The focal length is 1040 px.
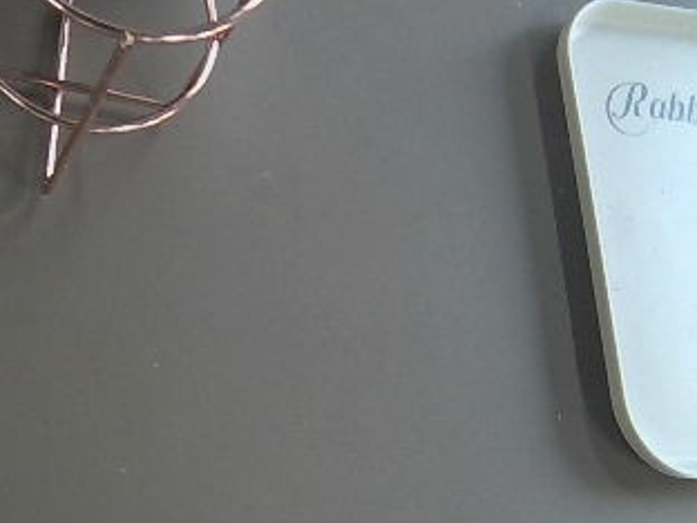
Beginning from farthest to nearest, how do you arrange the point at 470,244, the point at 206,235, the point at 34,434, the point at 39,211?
the point at 470,244 > the point at 206,235 > the point at 39,211 > the point at 34,434

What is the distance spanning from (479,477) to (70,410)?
0.16 metres

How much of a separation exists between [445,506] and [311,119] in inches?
6.34

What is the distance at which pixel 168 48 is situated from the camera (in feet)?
1.32

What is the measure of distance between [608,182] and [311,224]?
0.15 meters

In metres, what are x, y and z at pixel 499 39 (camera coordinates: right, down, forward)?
(0.066, -0.099, 0.482)

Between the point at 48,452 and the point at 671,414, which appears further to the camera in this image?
the point at 671,414

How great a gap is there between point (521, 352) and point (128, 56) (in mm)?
197

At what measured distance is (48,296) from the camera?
0.35m

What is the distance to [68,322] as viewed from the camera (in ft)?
1.16

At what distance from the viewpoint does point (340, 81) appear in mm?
436

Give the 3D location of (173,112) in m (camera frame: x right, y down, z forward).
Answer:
(-0.066, -0.056, 0.391)

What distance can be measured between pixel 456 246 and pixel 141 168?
13.6 centimetres

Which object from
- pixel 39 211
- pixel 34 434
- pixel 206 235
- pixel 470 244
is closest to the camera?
pixel 34 434

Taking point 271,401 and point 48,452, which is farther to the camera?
point 271,401

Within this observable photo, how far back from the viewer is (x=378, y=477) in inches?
15.38

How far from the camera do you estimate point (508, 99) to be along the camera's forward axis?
0.47 meters

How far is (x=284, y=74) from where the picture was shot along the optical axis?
425 millimetres

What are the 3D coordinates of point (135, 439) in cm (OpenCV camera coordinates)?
(-7.4, 6.1, 35.2)

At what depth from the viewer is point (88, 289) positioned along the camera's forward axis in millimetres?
360

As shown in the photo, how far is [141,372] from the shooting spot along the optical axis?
14.18 inches

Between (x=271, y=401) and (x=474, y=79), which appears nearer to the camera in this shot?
(x=271, y=401)
